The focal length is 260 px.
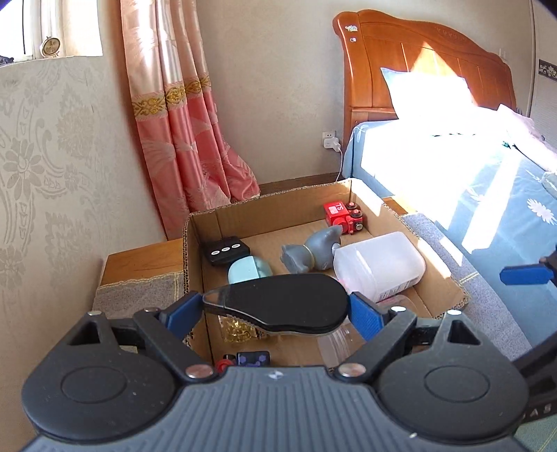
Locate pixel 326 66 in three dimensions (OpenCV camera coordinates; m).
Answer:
(0.271, -0.886, 1.145)

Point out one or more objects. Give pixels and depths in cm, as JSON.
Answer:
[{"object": "cardboard box", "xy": [189, 243], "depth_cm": 30.1}, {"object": "bed", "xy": [469, 181], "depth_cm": 70.5}]

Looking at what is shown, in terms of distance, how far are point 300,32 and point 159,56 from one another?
33.14 inches

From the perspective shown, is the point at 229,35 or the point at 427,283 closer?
the point at 427,283

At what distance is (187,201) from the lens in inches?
32.80

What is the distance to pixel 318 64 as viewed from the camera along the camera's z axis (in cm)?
113.2

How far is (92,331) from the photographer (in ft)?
0.24

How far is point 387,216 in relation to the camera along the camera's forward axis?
1.024 feet

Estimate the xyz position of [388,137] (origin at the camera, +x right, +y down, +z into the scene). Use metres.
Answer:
(0.496, -0.423, 1.003)

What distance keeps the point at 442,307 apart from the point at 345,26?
1.32 m

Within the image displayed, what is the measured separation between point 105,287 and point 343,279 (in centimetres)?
33.7

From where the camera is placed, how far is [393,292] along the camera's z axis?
0.803 feet

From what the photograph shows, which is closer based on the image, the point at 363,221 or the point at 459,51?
the point at 363,221

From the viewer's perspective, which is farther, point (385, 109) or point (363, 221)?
point (385, 109)

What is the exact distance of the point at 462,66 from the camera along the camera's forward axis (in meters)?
1.09

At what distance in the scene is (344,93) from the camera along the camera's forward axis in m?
1.15

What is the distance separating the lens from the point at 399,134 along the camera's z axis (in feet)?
3.36

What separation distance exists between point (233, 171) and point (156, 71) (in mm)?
598
